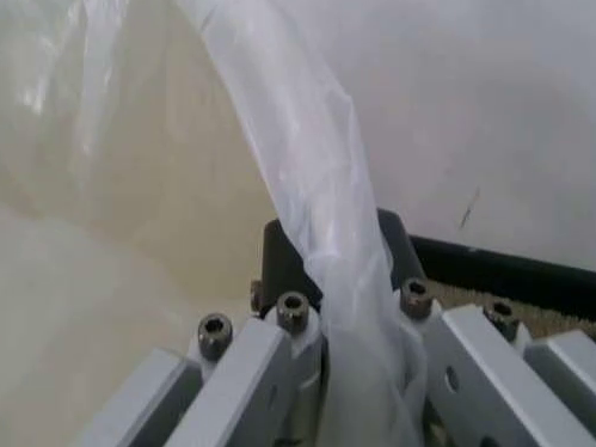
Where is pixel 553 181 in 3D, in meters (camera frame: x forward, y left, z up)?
(0.382, -0.246, 0.031)

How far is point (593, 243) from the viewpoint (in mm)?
392

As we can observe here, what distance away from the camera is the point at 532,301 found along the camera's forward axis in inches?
17.94

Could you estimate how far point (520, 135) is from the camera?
37.8cm

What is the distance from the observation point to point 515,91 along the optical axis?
0.36 meters

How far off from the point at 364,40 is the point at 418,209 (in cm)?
17.6

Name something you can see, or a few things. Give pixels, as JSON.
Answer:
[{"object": "bag", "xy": [142, 92]}]

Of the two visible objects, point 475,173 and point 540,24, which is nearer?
point 540,24

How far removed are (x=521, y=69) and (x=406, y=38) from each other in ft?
0.35

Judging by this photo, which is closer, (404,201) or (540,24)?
(540,24)

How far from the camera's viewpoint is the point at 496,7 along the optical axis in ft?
1.09

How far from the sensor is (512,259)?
45.1 cm

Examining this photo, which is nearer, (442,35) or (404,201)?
(442,35)

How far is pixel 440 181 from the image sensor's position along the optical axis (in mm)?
456

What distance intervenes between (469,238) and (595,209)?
126 millimetres

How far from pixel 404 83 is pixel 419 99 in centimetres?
2.1

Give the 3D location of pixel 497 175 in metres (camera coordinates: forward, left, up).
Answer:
(0.412, -0.208, 0.038)

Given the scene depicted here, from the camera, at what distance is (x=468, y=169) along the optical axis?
0.43 meters
